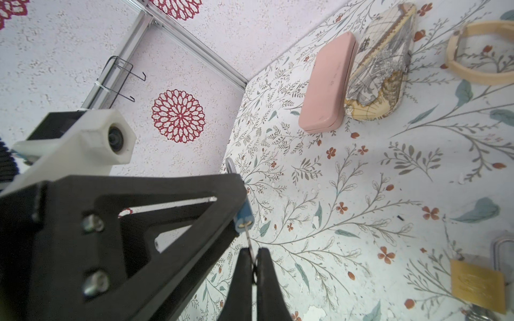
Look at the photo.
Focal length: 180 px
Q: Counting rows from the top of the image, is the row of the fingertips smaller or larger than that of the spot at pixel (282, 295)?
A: smaller
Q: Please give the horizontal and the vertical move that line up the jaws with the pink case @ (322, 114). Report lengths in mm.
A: 105 mm right; 18 mm up
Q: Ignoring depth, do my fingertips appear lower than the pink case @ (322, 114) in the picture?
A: yes
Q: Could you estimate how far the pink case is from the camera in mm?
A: about 274 mm
